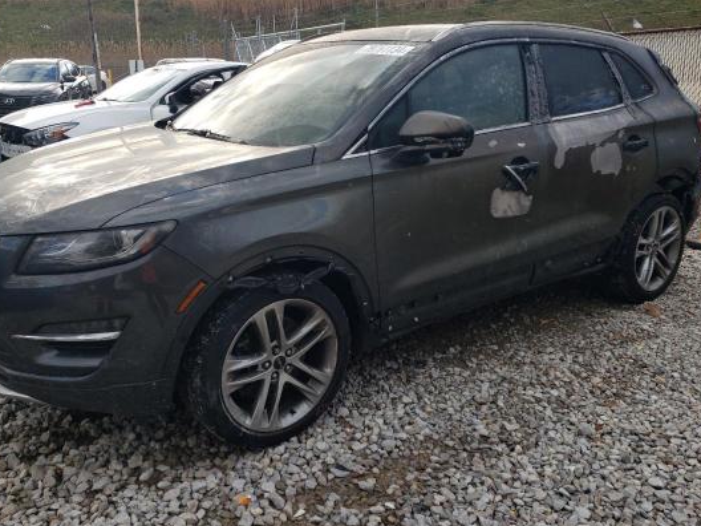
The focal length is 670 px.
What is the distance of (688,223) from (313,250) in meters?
3.18

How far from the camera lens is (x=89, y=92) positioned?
15.2 m

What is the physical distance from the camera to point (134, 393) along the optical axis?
8.38 feet

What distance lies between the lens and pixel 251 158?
9.32 ft

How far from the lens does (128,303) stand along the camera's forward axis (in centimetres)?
243

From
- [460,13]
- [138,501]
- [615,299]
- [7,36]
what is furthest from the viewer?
[7,36]

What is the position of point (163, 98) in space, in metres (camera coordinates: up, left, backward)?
(1.94, 2.20, -7.84)

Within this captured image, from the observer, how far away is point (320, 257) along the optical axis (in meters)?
2.86

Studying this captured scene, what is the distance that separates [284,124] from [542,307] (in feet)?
7.61

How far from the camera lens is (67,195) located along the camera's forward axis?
262 cm

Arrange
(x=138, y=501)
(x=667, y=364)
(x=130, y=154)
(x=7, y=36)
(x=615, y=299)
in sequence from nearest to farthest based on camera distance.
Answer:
1. (x=138, y=501)
2. (x=130, y=154)
3. (x=667, y=364)
4. (x=615, y=299)
5. (x=7, y=36)

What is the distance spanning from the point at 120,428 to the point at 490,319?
2376 mm

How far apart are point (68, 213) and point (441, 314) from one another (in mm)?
1863

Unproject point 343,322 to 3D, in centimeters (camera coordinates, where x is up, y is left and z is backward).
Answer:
(-27, 3, -302)

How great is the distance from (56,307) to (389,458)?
58.9 inches

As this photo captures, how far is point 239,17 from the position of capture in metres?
44.9

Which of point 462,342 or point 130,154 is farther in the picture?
point 462,342

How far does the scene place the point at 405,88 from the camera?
3.16 metres

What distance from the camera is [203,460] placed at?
2858 millimetres

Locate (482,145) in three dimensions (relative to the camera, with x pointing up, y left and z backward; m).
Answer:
(0.60, -0.68, -3.42)

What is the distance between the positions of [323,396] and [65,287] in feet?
4.04

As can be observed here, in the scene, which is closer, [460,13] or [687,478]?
[687,478]

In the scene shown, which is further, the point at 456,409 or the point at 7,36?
the point at 7,36
